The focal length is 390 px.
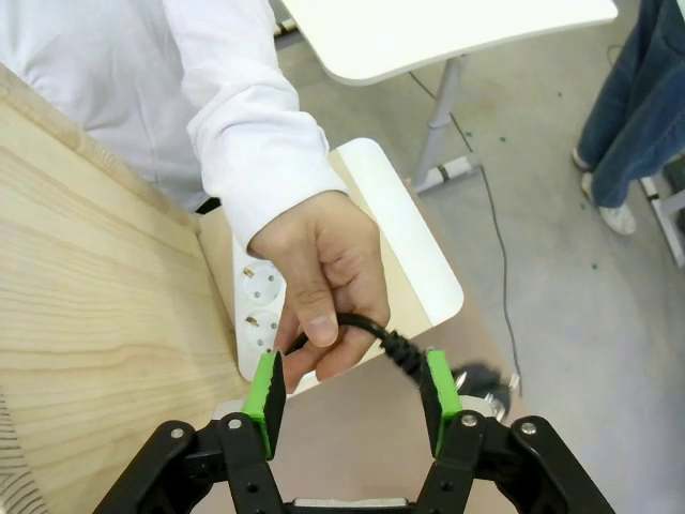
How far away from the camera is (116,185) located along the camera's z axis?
0.228 m

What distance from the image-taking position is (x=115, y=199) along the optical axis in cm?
21.9

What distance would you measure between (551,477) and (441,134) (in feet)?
3.259

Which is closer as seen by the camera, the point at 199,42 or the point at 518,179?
the point at 199,42

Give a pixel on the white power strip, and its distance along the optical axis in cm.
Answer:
(256,310), 31.8 cm

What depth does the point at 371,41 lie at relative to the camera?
0.479 meters

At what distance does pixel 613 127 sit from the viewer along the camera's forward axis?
1.061 meters

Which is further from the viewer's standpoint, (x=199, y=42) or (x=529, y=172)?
(x=529, y=172)

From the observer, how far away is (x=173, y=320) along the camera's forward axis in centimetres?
23.7

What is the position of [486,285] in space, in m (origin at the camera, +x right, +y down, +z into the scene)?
(0.495, 0.069, 1.277)

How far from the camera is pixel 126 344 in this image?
0.170 m

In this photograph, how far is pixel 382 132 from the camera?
142.5cm

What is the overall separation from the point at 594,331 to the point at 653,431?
545 millimetres

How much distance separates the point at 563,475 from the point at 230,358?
0.922ft

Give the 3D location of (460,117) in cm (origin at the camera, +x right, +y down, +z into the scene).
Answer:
(47.0, -59.1, 142.7)

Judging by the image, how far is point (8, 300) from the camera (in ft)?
0.325

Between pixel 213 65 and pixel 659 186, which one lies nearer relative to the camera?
pixel 213 65

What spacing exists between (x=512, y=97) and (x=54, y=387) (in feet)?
5.705
